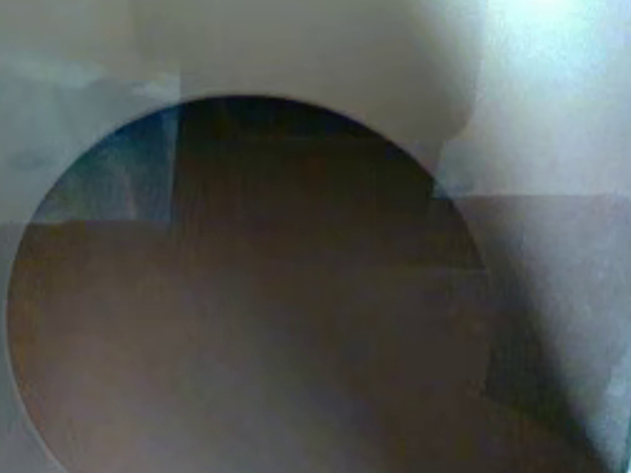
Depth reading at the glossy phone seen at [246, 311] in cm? 7.8
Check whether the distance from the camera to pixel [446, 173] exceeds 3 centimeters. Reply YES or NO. YES.
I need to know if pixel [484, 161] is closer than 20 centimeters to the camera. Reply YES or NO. YES.
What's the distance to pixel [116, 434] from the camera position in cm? 8.0
